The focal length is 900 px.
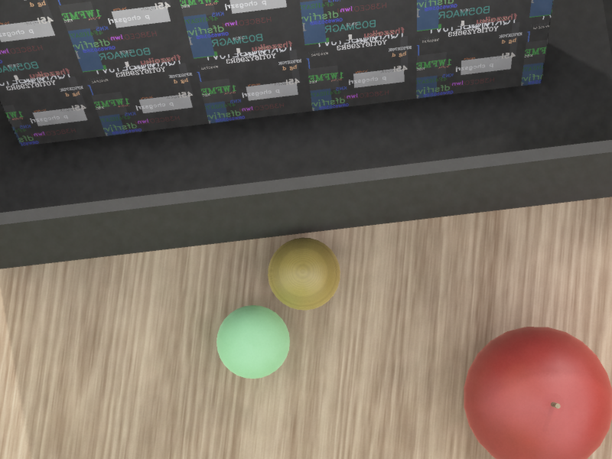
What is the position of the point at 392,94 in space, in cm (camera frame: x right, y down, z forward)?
(5.1, -7.9, 52.8)

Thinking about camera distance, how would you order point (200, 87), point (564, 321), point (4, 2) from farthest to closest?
point (564, 321) → point (200, 87) → point (4, 2)

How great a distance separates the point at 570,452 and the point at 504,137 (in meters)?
0.194

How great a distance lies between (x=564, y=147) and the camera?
386 millimetres

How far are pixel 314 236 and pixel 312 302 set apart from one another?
5.4 cm

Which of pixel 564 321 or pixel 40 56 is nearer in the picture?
pixel 40 56

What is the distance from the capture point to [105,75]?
0.500 metres

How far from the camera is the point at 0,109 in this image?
0.569m

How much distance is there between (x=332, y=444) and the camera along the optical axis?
1.778 feet

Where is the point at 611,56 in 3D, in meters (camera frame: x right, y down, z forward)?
(0.190, -0.108, 0.560)

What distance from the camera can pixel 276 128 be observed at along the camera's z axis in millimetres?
562

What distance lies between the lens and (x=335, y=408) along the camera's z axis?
1.785 ft

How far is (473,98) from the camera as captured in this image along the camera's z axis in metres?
0.560

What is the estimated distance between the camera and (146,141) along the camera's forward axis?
564mm

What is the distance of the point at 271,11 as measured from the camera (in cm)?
47.6

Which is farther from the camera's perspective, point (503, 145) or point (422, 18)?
point (503, 145)

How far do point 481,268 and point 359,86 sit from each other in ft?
0.440

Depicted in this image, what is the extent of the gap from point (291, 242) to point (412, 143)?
101 millimetres

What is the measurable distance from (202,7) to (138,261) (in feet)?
0.554

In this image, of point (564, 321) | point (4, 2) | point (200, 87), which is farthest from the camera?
point (564, 321)

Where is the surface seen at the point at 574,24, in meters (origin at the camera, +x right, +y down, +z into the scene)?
(0.168, -0.128, 0.563)

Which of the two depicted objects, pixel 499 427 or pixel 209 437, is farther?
pixel 209 437

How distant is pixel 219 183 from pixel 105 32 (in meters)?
0.123
